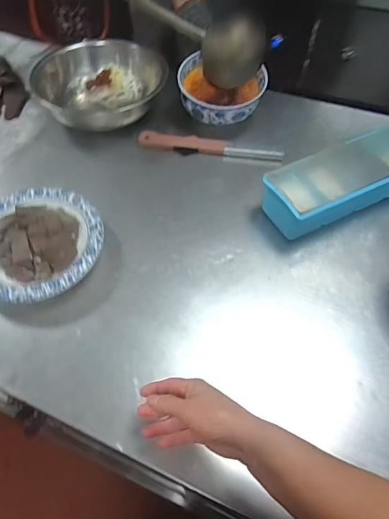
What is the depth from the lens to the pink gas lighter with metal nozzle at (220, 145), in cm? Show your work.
Edge pixels: (137, 138), (284, 156)
True size across the view ≈ 28.6 cm
Size in pixels = √((284 − 137)² + (156 − 138)²) = 148 px
Focal length ≈ 400 px
Distance = focal length × true size / size in pixels = 400 × 28.6 / 148 = 77.3 cm
